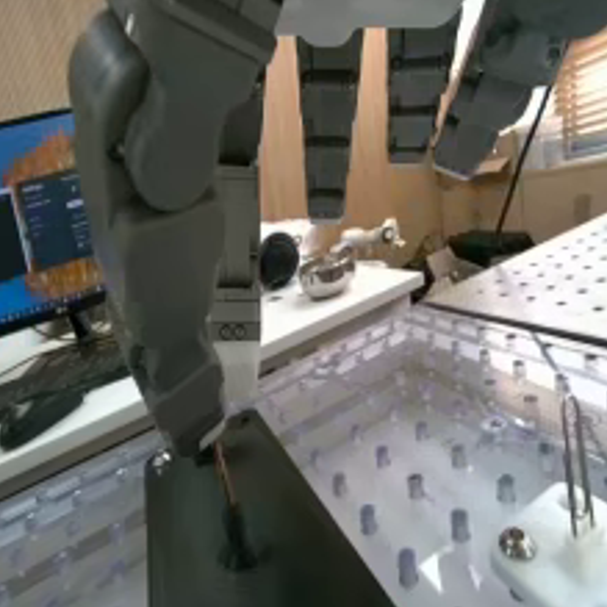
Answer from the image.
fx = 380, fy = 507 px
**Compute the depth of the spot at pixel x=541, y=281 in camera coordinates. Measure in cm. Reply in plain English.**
It's roughly 33.0 cm from the lens.

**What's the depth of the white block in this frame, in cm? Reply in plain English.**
Around 11.2 cm.

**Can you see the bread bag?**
no

